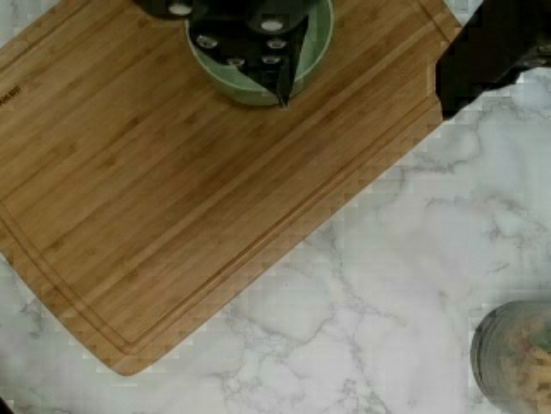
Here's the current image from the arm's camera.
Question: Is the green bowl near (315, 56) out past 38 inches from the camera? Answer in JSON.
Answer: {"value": false}

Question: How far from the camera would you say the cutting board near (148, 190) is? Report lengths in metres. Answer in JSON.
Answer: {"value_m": 0.44}

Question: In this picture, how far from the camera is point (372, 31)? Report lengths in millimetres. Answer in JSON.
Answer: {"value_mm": 464}

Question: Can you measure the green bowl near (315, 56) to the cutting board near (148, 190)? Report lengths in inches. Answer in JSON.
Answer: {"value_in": 7}

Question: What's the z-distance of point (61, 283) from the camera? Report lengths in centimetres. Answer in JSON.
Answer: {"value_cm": 43}

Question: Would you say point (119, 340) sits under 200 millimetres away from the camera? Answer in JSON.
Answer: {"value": false}

